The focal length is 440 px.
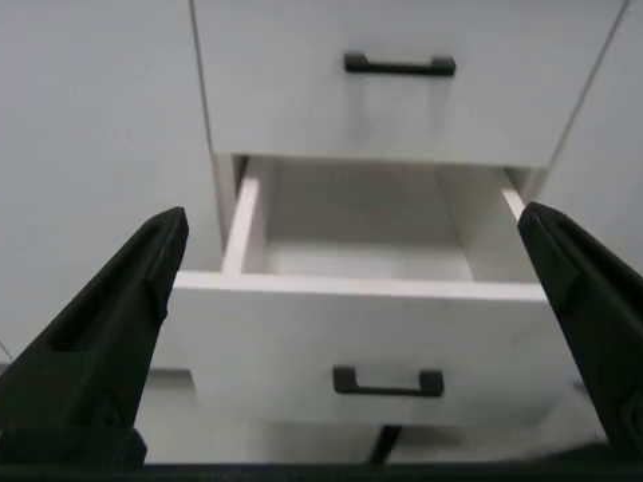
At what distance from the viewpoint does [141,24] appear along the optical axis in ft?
1.22

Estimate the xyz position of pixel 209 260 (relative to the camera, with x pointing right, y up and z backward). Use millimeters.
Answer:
(-137, -24, -542)

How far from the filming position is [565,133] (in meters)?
0.46

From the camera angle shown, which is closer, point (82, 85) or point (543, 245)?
point (543, 245)

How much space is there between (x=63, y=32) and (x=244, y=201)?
0.21m

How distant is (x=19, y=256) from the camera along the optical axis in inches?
20.70

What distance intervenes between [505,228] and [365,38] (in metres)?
0.27

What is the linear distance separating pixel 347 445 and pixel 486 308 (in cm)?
52.3

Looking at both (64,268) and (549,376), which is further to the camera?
(64,268)

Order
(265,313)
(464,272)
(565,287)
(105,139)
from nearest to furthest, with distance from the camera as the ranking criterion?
(565,287) < (265,313) < (105,139) < (464,272)

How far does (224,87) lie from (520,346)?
344mm

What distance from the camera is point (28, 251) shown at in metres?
0.52

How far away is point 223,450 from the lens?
0.73 metres

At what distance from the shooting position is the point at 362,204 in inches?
26.82

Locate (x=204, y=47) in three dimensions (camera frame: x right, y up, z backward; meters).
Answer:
(-0.102, 0.169, -0.385)

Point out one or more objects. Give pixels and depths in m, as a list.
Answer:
- open drawer (367, 315): 0.326 m

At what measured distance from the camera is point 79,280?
554mm

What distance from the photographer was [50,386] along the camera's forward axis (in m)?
0.07
